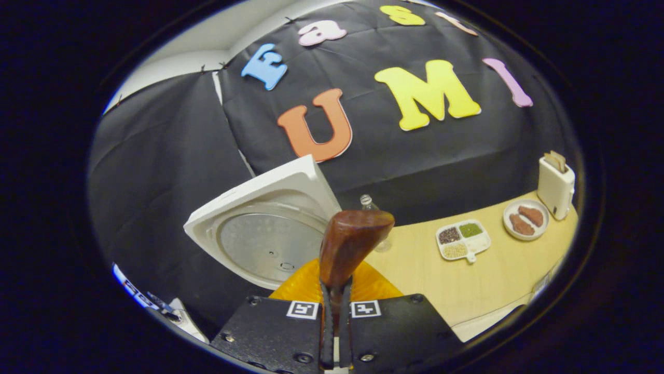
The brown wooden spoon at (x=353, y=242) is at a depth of 7.4 centimeters.
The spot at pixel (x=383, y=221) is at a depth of 7.4 centimeters.
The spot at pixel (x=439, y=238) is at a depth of 43.1 centimeters.
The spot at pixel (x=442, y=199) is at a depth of 54.8 centimeters.
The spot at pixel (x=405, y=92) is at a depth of 47.2 centimeters.
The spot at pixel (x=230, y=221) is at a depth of 16.9 centimeters.
